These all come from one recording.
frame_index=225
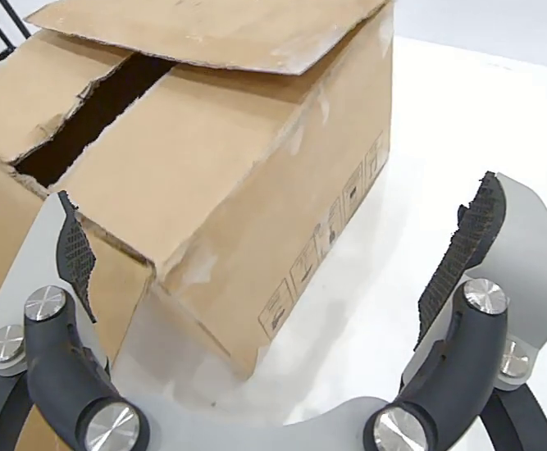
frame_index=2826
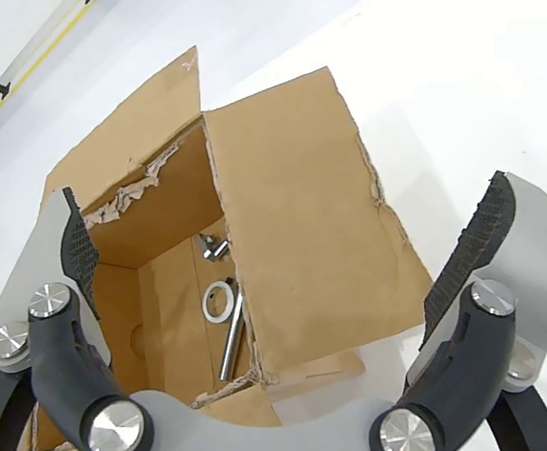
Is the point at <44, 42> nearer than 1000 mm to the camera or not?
no
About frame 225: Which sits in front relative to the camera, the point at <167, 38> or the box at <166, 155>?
the box at <166, 155>
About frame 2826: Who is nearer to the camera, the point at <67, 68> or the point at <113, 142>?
the point at <113, 142>
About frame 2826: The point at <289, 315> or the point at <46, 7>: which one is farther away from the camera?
the point at <46, 7>
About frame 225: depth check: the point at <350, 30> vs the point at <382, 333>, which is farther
the point at <382, 333>
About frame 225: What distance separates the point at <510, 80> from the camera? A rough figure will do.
about 394 mm
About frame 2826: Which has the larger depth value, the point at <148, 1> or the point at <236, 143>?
the point at <148, 1>
